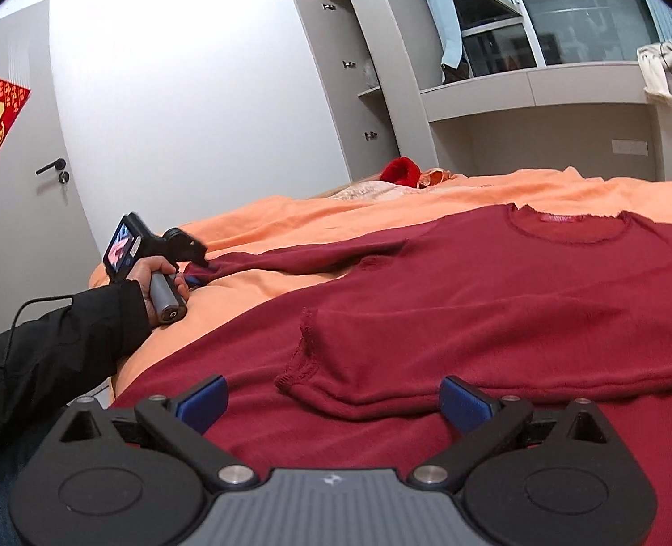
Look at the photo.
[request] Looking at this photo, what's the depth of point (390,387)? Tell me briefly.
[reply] In camera coordinates, point (390,387) has a depth of 16.5cm.
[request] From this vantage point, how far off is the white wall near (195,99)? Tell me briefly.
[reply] The camera depth at the white wall near (195,99) is 152.8cm.
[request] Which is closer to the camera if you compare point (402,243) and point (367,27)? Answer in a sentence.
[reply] Checking point (402,243) against point (367,27), the one with less depth is point (402,243).
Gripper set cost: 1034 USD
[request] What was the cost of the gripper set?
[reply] 1034 USD
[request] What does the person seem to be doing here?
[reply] They seem to be folding a dark red long-sleeved top on a bed using hand-held grippers.
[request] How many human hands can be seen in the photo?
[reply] One human hand is visible.
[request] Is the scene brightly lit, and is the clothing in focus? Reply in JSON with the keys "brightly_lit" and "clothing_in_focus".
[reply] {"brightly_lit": true, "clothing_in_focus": true}
